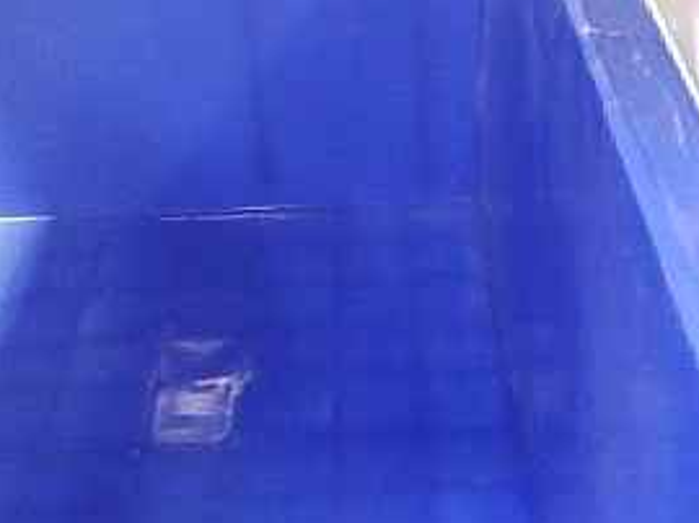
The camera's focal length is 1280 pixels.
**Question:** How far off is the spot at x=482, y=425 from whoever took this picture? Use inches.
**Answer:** Estimated at 16.7 inches.

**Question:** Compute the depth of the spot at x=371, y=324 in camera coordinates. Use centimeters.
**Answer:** The camera is 48.0 centimeters from the spot at x=371, y=324.

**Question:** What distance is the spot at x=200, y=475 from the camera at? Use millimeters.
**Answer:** 413 millimeters, roughly.

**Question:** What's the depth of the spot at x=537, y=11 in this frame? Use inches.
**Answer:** That's 14.1 inches.

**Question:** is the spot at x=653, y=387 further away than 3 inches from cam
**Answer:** Yes

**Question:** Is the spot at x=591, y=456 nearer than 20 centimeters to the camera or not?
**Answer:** No

